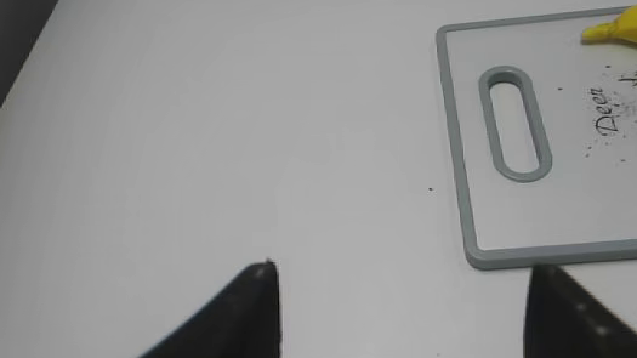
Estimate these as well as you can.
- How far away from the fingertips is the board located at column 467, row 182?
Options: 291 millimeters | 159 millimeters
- 291 millimeters
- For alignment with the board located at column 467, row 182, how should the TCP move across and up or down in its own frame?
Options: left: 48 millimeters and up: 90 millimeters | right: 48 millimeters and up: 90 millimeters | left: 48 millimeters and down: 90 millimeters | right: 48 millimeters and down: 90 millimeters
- right: 48 millimeters and down: 90 millimeters
